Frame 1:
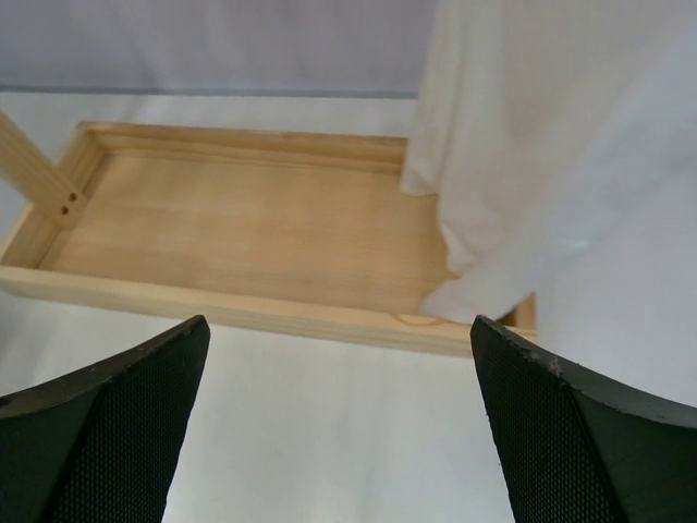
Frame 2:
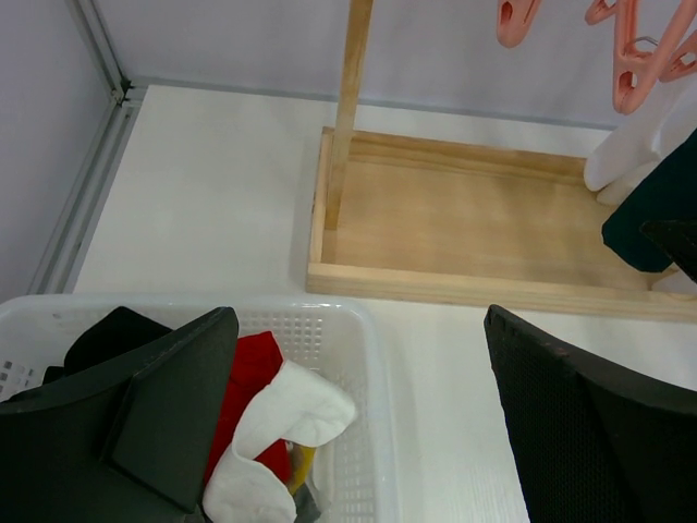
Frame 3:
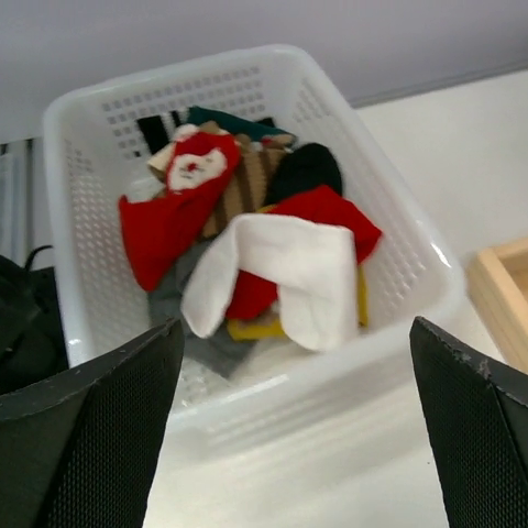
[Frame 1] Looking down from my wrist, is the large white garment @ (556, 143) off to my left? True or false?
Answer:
False.
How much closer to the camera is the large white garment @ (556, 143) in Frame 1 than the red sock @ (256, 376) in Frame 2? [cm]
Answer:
16.6 centimeters.
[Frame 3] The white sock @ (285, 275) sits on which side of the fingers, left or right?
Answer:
Left.
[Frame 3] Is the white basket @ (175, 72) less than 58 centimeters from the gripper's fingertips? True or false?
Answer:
True.
